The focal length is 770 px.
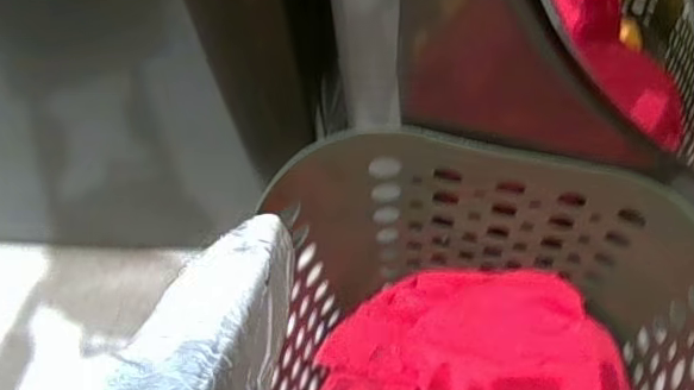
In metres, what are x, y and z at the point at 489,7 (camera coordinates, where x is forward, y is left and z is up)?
(0.360, -0.067, 0.087)

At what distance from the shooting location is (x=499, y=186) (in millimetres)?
479

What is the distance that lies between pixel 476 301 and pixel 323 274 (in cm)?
11.2

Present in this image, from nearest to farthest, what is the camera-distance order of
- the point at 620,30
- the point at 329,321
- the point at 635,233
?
1. the point at 620,30
2. the point at 635,233
3. the point at 329,321

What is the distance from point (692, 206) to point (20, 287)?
1.925ft

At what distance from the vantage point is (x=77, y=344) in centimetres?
72.6

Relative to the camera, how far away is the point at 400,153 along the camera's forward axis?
477 mm

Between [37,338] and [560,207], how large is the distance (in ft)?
1.588

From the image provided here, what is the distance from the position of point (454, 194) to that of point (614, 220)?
4.12 inches

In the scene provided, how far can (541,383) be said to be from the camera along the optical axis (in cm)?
51.7

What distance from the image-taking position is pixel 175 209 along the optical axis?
675mm

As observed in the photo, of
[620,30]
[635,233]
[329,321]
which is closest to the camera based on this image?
[620,30]

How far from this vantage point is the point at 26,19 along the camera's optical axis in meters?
0.467

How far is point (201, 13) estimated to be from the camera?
0.451 m

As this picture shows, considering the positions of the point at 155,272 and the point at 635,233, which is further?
the point at 155,272

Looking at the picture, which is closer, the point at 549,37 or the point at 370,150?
the point at 549,37

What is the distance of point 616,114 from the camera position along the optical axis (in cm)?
39.1

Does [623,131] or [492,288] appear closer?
[623,131]

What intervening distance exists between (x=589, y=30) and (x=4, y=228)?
1.840 ft

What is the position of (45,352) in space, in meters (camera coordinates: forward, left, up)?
(0.725, 0.254, -0.138)

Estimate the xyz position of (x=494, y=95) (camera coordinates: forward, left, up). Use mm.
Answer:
(417, -80, 54)

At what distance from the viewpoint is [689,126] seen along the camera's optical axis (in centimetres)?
38.4

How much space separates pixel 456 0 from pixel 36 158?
1.207 ft
